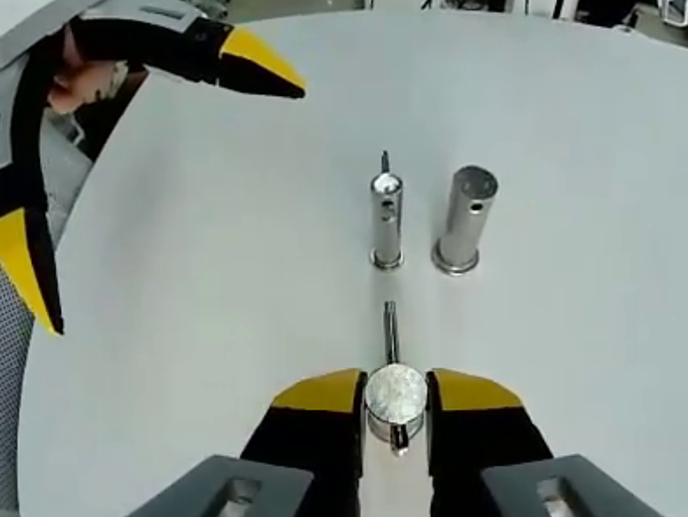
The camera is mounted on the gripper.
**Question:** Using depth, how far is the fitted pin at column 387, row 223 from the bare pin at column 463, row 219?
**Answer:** About 0.03 metres.

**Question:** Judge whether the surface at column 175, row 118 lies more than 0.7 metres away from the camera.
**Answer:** Nope

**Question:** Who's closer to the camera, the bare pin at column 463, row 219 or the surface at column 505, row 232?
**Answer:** The bare pin at column 463, row 219, I think.

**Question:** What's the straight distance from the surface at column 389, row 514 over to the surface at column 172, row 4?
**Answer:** Approximately 0.27 metres.

